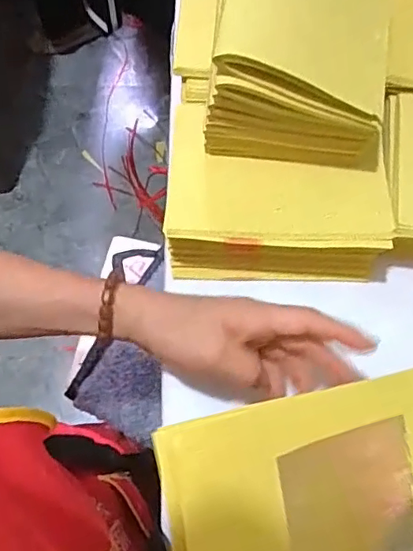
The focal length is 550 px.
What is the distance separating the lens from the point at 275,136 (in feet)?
1.322

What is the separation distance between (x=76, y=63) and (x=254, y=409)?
165.2cm

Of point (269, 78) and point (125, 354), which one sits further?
point (125, 354)

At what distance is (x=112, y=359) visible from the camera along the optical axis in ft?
1.963

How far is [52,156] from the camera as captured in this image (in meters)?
1.557

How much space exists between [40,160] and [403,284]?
1284 millimetres

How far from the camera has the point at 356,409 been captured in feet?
1.172

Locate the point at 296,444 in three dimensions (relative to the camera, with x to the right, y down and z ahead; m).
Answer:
(0.052, 0.098, 0.333)

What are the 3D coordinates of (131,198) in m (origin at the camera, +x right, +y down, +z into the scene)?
(-0.205, -0.208, 1.475)

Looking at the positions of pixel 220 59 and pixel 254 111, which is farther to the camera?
pixel 254 111

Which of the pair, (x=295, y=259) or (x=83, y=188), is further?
(x=83, y=188)

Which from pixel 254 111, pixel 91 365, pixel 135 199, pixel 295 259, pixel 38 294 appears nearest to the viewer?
pixel 38 294

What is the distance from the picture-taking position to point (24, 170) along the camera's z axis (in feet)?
5.052

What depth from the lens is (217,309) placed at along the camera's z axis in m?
0.342

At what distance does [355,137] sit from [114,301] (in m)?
0.202

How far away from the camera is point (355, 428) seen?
0.360m

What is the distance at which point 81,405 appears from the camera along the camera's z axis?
587mm

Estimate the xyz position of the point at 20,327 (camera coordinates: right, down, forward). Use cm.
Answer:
(-12.0, 3.3, 34.9)

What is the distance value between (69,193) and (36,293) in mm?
1245

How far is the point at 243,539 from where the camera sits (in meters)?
0.309

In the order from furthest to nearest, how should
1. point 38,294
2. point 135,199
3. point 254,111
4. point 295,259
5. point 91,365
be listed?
point 135,199 → point 91,365 → point 295,259 → point 254,111 → point 38,294

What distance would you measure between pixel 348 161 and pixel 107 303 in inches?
8.42

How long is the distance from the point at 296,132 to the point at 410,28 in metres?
0.205
